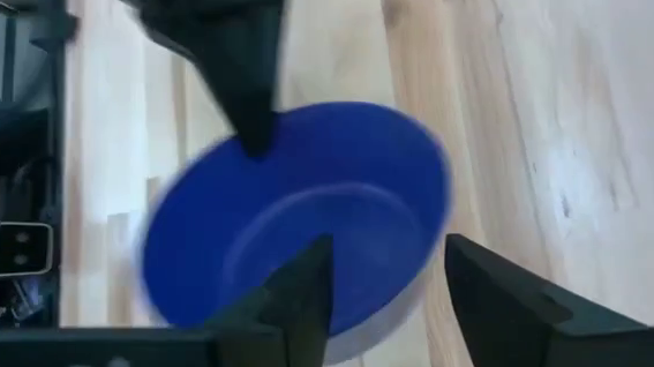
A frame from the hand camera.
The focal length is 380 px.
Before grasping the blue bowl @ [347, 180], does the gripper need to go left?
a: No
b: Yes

b

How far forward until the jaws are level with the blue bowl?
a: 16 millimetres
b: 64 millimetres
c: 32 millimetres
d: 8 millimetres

b

